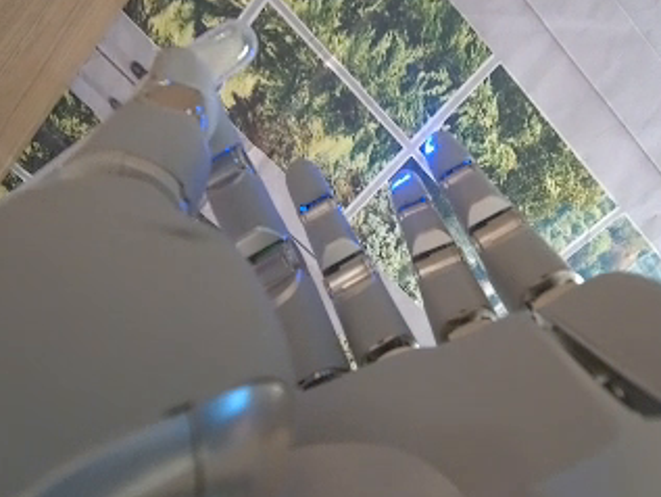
Q: Order the point at (488, 115) and the point at (507, 393) by distance to the camera: which is closest? Answer in a sentence.
A: Comparing the point at (488, 115) and the point at (507, 393), the smaller distance from the camera belongs to the point at (507, 393).
Q: Who's closer to the camera, the point at (651, 63) or the point at (584, 214)? Answer in a sentence.
A: Looking at the point at (651, 63) and the point at (584, 214), what sits nearer the lens is the point at (651, 63).
Q: Tell me how far into the scene the point at (626, 69) sits, measured from the camera. Round it. Answer in a sentence.
A: The camera sees the point at (626, 69) at a depth of 0.41m.
